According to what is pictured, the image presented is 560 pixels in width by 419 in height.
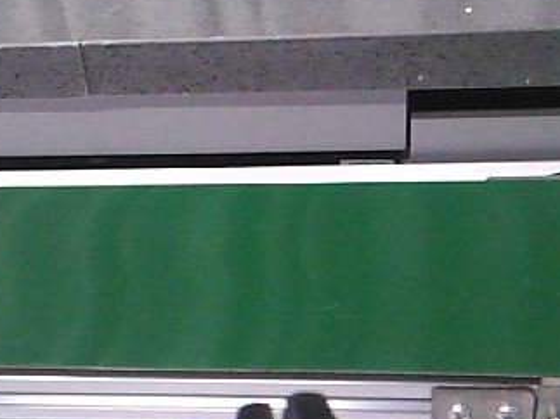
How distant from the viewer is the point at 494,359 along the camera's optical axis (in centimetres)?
29.3

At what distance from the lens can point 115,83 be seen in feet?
1.94

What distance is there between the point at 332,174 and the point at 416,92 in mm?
80

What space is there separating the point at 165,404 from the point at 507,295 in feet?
0.44

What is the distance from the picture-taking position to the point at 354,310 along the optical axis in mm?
325

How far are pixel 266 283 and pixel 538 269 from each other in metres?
0.11

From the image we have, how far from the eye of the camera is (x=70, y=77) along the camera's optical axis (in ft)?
1.94

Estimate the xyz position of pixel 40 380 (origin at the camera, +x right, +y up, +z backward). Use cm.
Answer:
(-8.5, -6.1, -30.3)

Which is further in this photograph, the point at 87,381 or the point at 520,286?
the point at 520,286

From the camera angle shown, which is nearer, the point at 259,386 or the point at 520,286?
the point at 259,386

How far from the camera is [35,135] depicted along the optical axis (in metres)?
0.62

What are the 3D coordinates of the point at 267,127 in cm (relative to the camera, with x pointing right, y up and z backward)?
(-0.9, 5.8, -60.4)

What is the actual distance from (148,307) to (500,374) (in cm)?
13.6

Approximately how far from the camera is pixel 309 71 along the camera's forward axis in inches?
22.53

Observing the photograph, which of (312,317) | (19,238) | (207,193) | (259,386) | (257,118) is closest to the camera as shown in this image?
(259,386)

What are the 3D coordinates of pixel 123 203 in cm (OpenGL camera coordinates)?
(-7.6, 0.3, -41.5)

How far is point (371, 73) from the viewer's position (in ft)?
1.87

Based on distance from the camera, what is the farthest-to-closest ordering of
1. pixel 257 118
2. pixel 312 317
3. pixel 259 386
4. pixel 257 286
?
pixel 257 118 → pixel 257 286 → pixel 312 317 → pixel 259 386

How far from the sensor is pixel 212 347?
309mm

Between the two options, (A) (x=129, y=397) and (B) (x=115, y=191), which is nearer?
(A) (x=129, y=397)

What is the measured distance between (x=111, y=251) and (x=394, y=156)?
0.29 m

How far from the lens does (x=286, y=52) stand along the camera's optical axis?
0.57 m

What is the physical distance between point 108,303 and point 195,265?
42mm
